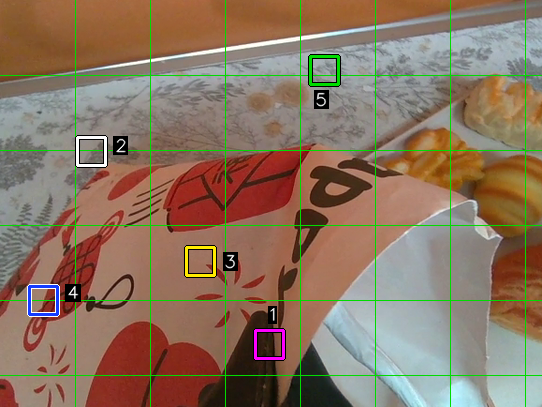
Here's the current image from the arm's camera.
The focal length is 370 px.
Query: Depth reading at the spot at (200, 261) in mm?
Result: 146
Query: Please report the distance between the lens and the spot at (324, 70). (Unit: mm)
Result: 442
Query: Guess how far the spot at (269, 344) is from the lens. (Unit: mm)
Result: 74
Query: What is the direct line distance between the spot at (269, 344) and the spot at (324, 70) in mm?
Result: 418
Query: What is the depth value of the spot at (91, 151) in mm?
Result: 375
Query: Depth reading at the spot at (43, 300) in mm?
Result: 188
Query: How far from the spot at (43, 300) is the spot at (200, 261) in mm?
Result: 105
